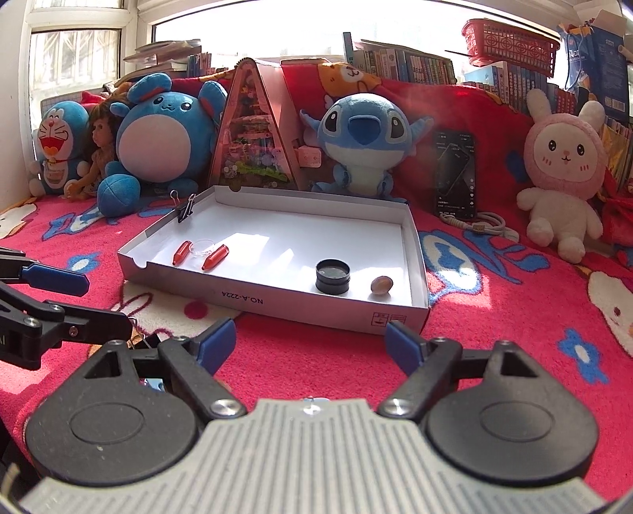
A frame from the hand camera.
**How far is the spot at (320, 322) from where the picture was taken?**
Roughly 237 mm.

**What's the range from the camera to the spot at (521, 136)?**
Roughly 422 mm.

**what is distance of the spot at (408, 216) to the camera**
Roughly 377 mm.

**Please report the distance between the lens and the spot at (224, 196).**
Roughly 450 mm.

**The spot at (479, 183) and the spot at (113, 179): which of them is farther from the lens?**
The spot at (479, 183).

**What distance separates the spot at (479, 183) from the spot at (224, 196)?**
Roughly 440 mm.

